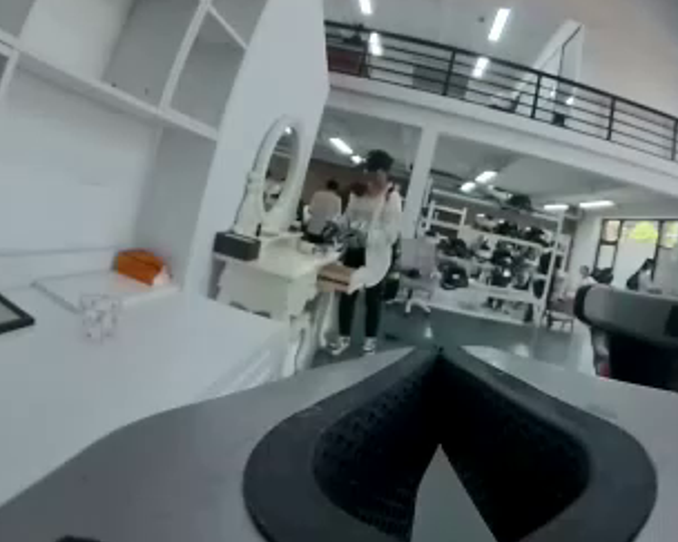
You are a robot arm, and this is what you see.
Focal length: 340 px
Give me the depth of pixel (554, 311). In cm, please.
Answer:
I'd estimate 438.6 cm.
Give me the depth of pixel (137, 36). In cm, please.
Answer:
I'd estimate 76.4 cm.
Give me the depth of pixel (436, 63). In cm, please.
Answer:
I'd estimate 409.8 cm.
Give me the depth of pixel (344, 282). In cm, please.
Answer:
I'd estimate 219.2 cm.
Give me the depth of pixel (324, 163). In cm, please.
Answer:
I'd estimate 552.9 cm.
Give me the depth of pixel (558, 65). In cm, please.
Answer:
I'd estimate 399.8 cm.
